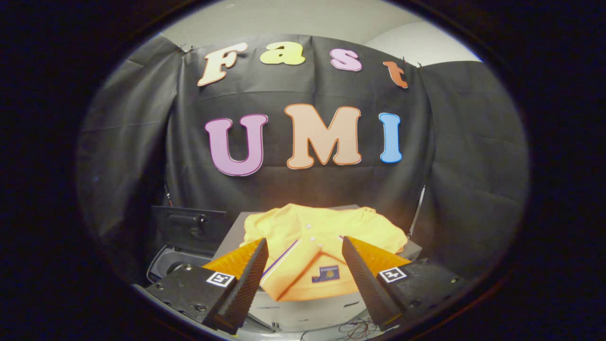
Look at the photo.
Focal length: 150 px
Tell me the distance from the camera to pixel 197,166. (in cm) A rough figure will do. Reply in plain English.
Answer:
Pixel 197,166 is at a depth of 64 centimetres.
Tell me the distance from the camera to pixel 235,209. (in cm) A rough figure will do. Reply in plain English.
Answer:
Pixel 235,209 is at a depth of 71 centimetres.
Tell me the distance from the camera to pixel 421,118. (in cm) A rough figure will do. Reply in plain English.
Answer:
Pixel 421,118 is at a depth of 72 centimetres.
Tell me the distance from the camera to pixel 391,116. (in cm) A rough figure will do. Reply in plain English.
Answer:
Pixel 391,116 is at a depth of 68 centimetres.
Tell me the distance from the camera to pixel 396,108. (in cm) A rough figure will do. Reply in plain English.
Answer:
Pixel 396,108 is at a depth of 68 centimetres.
Tell me the distance from the camera to pixel 225,204. (in cm) A rough figure will do. Reply in plain English.
Answer:
Pixel 225,204 is at a depth of 70 centimetres.
How much distance separates the camera from pixel 355,79? (in cm) A rough figure will do. Reply in plain English.
Answer:
Pixel 355,79 lies at roughly 62 centimetres from the camera.
